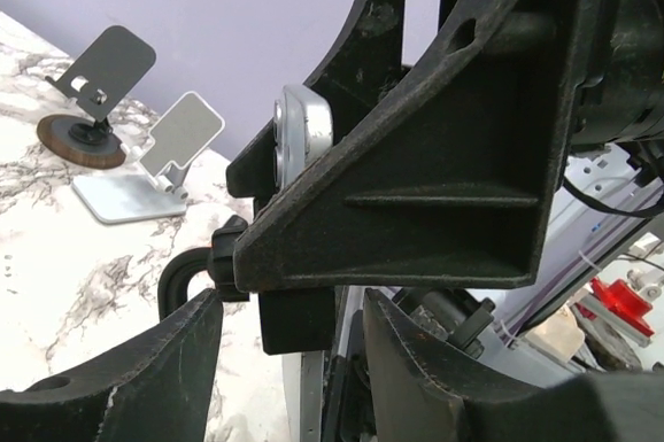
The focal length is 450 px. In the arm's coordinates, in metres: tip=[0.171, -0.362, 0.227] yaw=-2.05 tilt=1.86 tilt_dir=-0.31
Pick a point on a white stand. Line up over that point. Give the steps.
White stand: pixel (200, 126)
Spot straight below the gripper: (292, 299)
Offset right in the image ~ -0.070 m
Offset up in the image ~ 0.338 m
Image right, in the arm's axes = (cos(yaw), sin(yaw)) = (cos(-2.05), sin(-2.05)) = (-0.461, -0.887)
Image up, in the arm's axes = (-sin(yaw), cos(yaw)) = (0.887, -0.461)
Move = offset right * image right + offset up * image up = -0.070 * (-0.461, -0.887) + 0.338 * (0.887, -0.461) = (0.332, -0.094) m
Goal = tip + move = (0.171, -0.362) + (0.332, -0.094) = (0.503, -0.456) m
Distance to move = sqrt(0.332**2 + (-0.094)**2) = 0.345 m
Lined up before the move (within 0.02 m)? 0.345 >= 0.02, so no
